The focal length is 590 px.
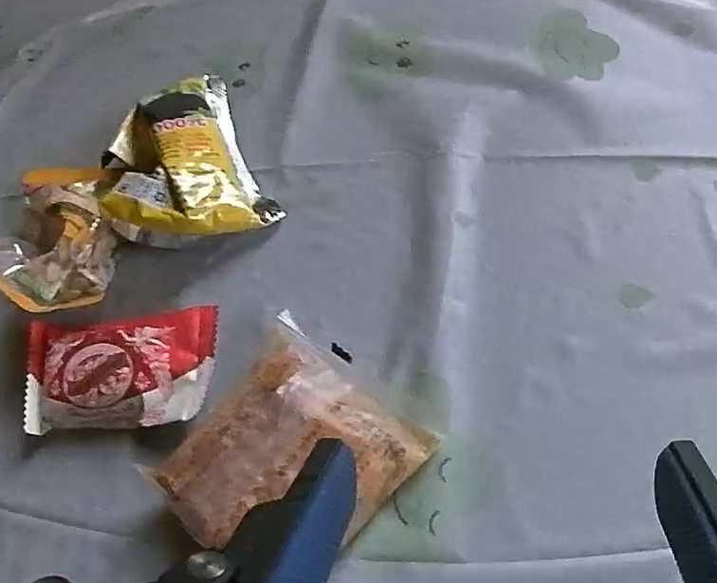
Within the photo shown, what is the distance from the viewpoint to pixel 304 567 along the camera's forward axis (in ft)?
0.291

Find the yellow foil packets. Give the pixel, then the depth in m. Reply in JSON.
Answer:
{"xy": [191, 171], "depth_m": 0.241}

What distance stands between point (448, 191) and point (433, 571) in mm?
150

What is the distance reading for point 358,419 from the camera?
0.184 metres

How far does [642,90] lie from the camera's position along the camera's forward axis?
253mm

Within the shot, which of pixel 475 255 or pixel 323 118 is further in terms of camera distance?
pixel 323 118

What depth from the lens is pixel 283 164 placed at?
0.878ft

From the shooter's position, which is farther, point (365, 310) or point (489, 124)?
point (489, 124)

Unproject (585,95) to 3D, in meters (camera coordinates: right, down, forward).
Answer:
(0.107, -0.097, 0.257)

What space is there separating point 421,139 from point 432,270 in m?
0.072

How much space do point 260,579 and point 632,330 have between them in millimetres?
164

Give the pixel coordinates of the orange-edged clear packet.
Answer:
(50, 269)

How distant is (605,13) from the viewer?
28.9cm

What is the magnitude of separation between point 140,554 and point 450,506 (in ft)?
0.372

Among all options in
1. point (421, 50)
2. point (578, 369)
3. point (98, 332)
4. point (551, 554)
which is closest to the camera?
point (551, 554)

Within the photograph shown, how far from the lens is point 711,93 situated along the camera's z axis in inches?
9.58

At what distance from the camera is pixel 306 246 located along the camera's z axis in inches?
9.49

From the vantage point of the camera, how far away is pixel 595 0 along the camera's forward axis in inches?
11.69

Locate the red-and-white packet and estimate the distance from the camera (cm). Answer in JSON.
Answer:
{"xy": [116, 372], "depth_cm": 21.0}

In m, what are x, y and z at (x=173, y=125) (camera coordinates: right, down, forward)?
(-0.090, -0.075, 0.257)
